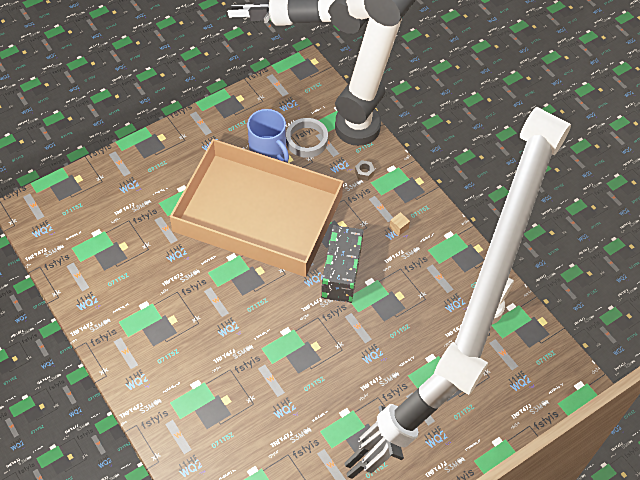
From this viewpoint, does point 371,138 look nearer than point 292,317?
No

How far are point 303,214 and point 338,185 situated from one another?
9.9cm

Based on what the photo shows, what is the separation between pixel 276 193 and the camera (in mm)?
2210

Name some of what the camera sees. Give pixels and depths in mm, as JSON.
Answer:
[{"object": "bin", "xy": [257, 207], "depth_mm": 2189}, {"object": "nut", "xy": [364, 174], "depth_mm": 2221}]

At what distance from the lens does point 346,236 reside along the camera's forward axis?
6.782 feet

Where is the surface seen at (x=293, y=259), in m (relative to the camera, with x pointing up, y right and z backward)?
(-0.040, -0.055, -2.061)

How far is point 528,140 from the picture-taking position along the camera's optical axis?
1.534 m

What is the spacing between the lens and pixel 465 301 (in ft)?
6.827

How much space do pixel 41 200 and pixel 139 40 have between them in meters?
1.292

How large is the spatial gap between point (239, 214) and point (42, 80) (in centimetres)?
137.0

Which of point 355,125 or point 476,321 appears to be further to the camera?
point 355,125

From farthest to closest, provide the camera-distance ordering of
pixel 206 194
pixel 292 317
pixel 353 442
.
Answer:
pixel 206 194
pixel 292 317
pixel 353 442

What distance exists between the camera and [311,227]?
7.104 ft

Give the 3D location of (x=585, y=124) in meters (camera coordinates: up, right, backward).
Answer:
(0.369, 0.847, -3.198)

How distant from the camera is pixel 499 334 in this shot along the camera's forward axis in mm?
2042

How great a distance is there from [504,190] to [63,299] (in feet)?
4.922

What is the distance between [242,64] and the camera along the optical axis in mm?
3300

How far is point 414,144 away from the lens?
314.1 cm
